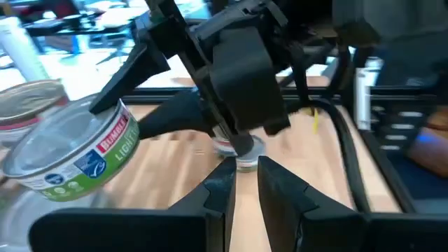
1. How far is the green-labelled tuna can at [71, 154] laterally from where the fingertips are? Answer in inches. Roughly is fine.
4 inches left
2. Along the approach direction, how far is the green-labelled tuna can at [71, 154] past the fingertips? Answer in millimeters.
31 millimeters
